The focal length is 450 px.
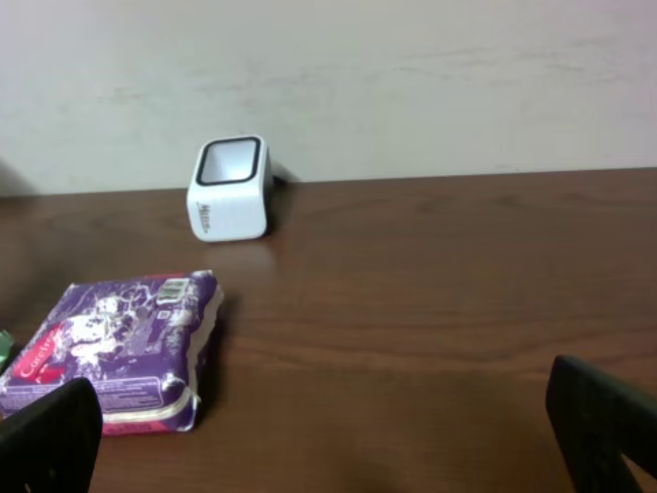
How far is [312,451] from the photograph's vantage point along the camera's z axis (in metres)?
0.274

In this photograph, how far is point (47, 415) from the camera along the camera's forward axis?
0.252ft

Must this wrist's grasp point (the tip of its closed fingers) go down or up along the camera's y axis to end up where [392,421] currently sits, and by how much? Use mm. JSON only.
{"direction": "down", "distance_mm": 77}

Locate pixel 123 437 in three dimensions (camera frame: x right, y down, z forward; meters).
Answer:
(-0.140, 0.130, 0.296)

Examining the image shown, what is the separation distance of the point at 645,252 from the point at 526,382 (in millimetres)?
203

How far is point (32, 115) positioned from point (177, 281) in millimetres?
498

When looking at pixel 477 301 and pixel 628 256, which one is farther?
pixel 628 256

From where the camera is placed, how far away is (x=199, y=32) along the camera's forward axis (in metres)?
0.549

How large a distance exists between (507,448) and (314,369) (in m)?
0.137

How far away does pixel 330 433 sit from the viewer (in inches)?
11.13

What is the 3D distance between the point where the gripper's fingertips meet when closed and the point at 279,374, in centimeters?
24.6

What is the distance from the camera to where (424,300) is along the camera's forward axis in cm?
38.3

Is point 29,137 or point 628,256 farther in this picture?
point 29,137

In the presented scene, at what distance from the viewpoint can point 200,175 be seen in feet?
1.668

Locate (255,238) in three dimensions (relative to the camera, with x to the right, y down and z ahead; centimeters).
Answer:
(-8.5, -0.9, 51.1)

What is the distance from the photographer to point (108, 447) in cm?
29.1

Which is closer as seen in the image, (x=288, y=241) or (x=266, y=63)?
(x=288, y=241)

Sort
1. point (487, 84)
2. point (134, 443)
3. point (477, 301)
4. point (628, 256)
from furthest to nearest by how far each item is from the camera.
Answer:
point (487, 84) → point (628, 256) → point (477, 301) → point (134, 443)

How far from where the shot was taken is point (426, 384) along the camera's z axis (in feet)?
1.012

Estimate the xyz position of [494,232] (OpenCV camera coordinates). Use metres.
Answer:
(0.171, -0.015, 0.464)

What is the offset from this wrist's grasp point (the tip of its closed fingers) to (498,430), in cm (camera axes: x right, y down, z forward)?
(10.7, 7.7, 17.8)

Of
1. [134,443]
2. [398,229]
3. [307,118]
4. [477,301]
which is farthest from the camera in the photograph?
[307,118]

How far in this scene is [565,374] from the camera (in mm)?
90

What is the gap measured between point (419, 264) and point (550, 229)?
145mm

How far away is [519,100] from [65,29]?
1.938 feet

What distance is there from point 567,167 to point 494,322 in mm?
321

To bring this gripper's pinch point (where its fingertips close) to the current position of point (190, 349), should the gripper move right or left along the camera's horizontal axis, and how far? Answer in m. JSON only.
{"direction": "left", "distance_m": 0.090}
